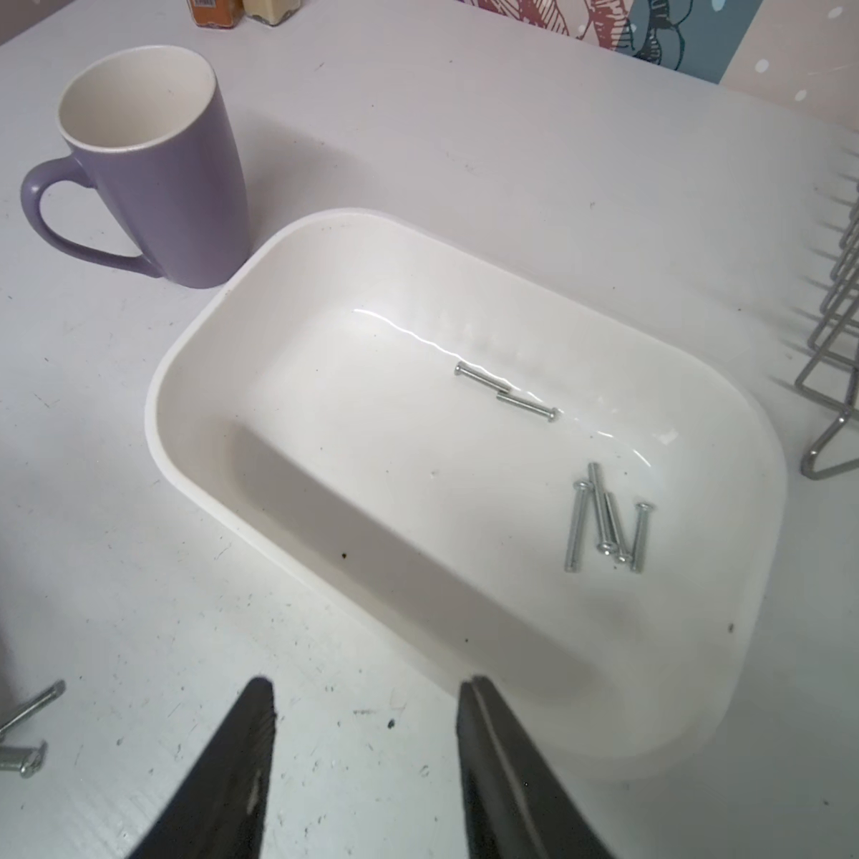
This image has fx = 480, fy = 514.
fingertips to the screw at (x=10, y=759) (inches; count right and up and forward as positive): [-6.1, -5.0, +2.5]
